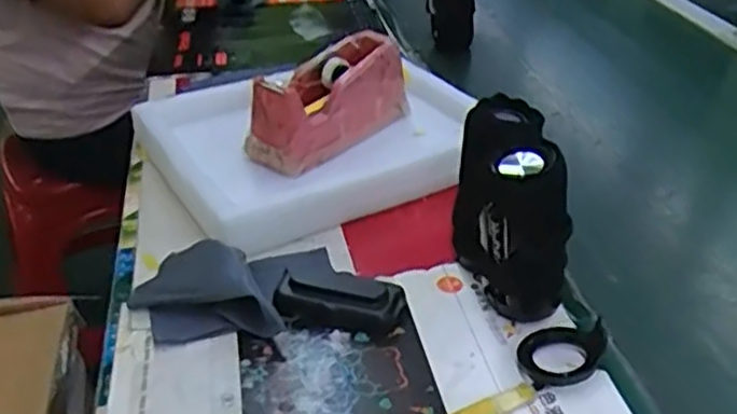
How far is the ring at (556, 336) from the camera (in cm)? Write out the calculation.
Endpoints: (517, 361), (608, 341)
Physical size ≈ 7.0 cm
Size in pixels = √((608 − 517)² + (361 − 341)²) = 93 px
Focal length ≈ 750 px
Depth = focal length × physical size / size in pixels = 750 × 7.0 / 93 = 56.5 cm
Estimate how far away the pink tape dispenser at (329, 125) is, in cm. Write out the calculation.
Endpoints: (244, 142), (402, 68)
Physical size ≈ 19.6 cm
Size in pixels = √((402 − 244)² + (142 − 68)²) = 174 px
Depth = focal length × physical size / size in pixels = 750 × 19.6 / 174 = 84.5 cm
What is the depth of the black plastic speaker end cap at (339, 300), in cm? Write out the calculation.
Endpoints: (275, 293), (404, 309)
Physical size ≈ 10.8 cm
Size in pixels = √((404 − 275)² + (309 − 293)²) = 130 px
Depth = focal length × physical size / size in pixels = 750 × 10.8 / 130 = 62.3 cm
